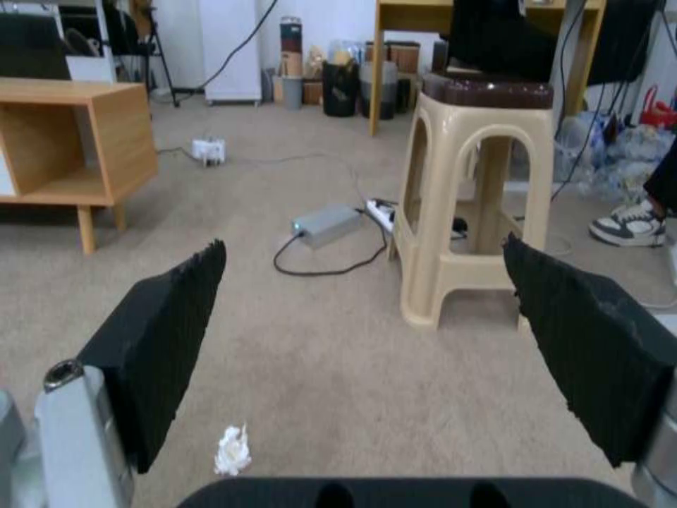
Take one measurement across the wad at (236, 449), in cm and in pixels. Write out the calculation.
True size ≈ 5.4 cm
Edge pixels: (217, 449), (249, 449)
Apparent size = 249 − 217 = 32 px
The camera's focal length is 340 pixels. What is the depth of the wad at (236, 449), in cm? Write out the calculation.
Distance from the camera = focal length × true size ÷ apparent size = 340 × 5.4 ÷ 32 = 57.4 cm
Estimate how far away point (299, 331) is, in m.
0.880
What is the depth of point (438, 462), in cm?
62.1
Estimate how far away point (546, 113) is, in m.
0.803
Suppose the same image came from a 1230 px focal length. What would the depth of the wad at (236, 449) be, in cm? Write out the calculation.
Distance from the camera = focal length × true size ÷ apparent size = 1230 × 5.4 ÷ 32 = 207.6 cm
